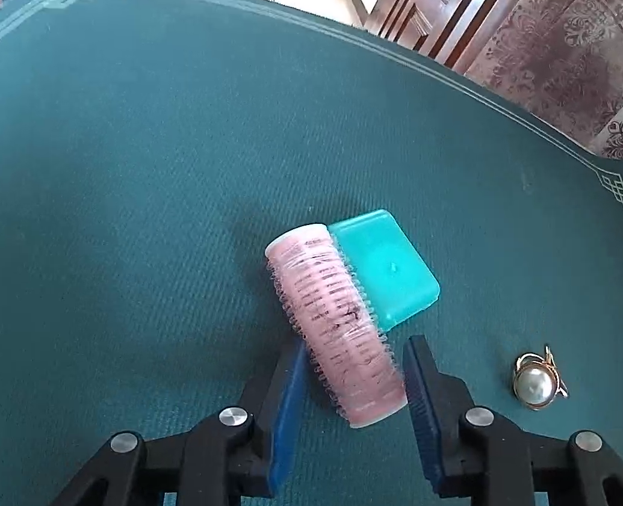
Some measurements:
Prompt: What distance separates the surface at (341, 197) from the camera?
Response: About 0.19 meters

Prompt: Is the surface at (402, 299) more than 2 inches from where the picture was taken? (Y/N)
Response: Y

